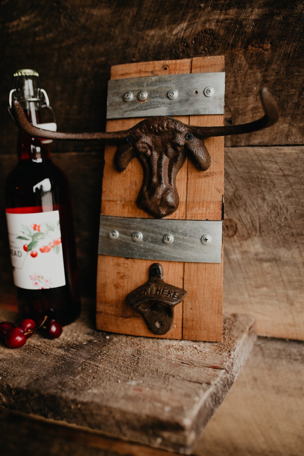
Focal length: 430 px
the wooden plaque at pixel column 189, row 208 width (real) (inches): 5.5
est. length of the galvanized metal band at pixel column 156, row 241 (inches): 5.7
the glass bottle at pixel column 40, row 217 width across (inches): 3.1
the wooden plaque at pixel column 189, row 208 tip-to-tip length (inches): 12.7
